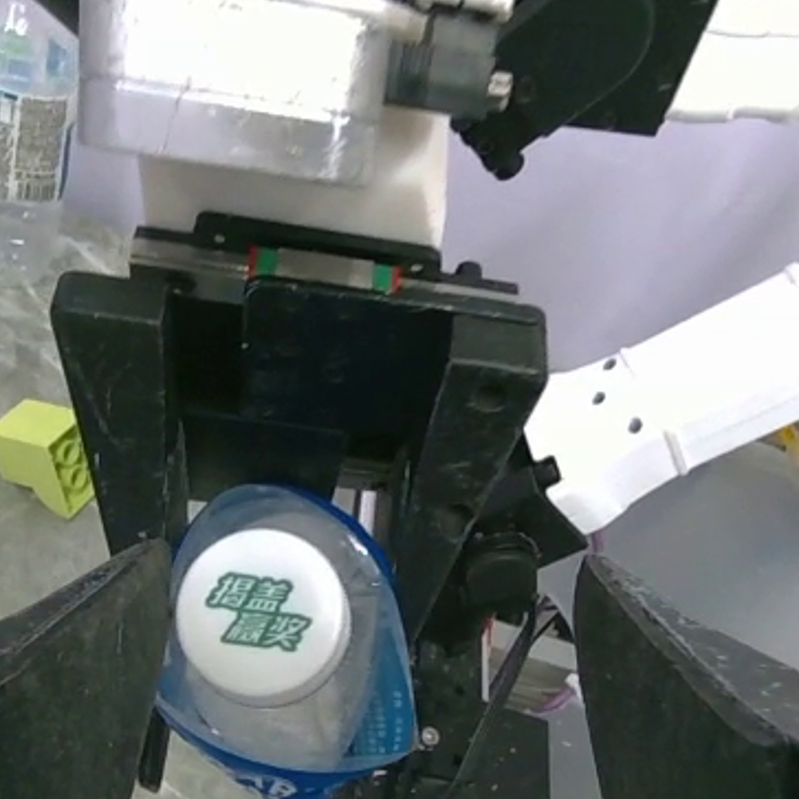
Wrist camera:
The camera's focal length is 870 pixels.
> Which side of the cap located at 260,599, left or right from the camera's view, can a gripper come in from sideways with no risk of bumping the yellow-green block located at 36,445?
Right.
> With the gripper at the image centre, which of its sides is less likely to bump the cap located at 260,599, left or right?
Right.
